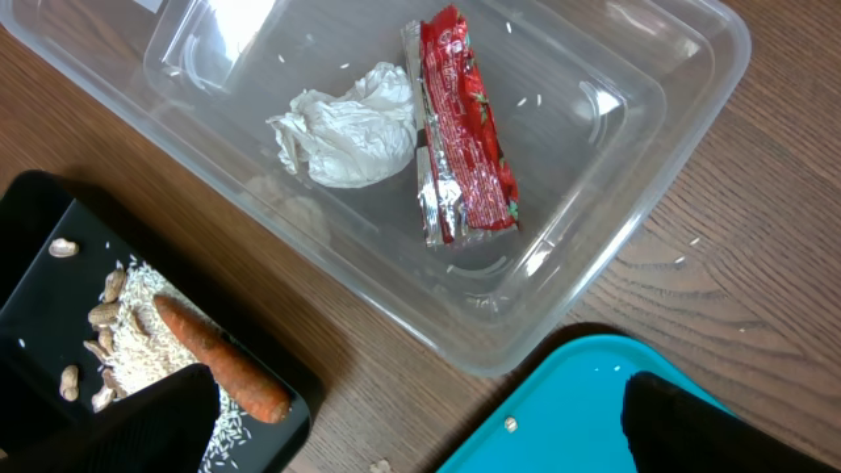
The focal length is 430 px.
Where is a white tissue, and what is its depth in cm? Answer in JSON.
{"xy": [348, 133], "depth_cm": 24.9}
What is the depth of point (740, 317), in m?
0.273
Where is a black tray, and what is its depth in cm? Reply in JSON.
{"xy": [50, 287], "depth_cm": 33.4}
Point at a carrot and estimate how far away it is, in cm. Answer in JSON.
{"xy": [255, 389], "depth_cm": 28.9}
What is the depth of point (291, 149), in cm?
25.4
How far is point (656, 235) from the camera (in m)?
0.276
